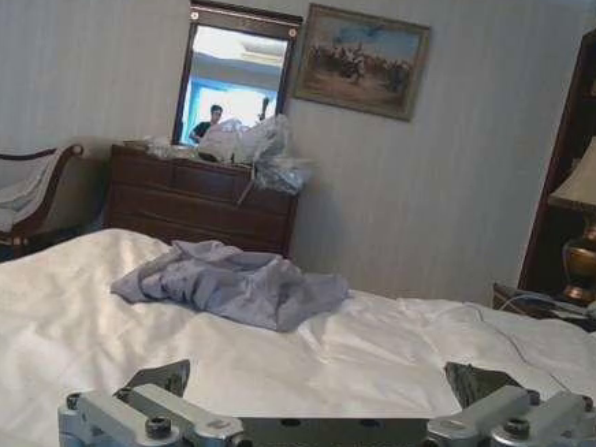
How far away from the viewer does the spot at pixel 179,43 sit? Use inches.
Approx. 143.7 in.
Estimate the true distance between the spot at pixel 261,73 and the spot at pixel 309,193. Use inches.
Approx. 33.9 in.
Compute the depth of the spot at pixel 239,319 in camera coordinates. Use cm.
Approx. 115.4 cm.
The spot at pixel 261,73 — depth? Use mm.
Approx. 3599 mm.
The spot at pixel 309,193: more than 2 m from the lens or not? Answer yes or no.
Yes.
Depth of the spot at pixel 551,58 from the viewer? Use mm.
Approx. 3522 mm.
